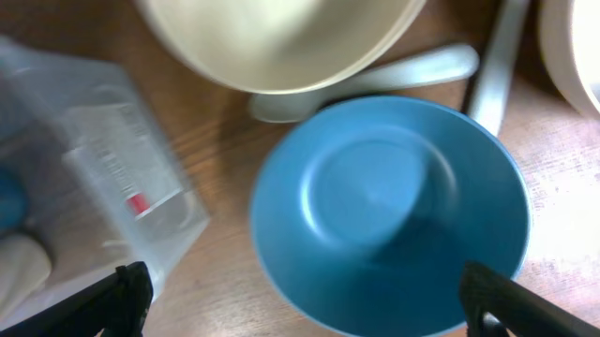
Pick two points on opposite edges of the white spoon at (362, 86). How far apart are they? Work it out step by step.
Real size ≈ 17.2 cm
Opposite edges: (252, 114), (478, 57)
Apparent size = sqrt((478 - 252)^2 + (114 - 57)^2) = 233 px
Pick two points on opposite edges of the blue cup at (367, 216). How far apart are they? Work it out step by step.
Real size ≈ 17.0 cm
Opposite edges: (251, 216), (529, 216)
Apparent size = 529 - 251 = 278 px
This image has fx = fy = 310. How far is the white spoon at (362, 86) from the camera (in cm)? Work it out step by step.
Depth = focal length * real size / apparent size = 310 * 17.2 / 233 = 22.9 cm
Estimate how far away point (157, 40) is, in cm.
25.6
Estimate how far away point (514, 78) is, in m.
0.211
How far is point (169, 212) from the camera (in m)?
0.222
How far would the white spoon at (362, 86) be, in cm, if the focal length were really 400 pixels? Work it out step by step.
Depth = focal length * real size / apparent size = 400 * 17.2 / 233 = 29.5 cm
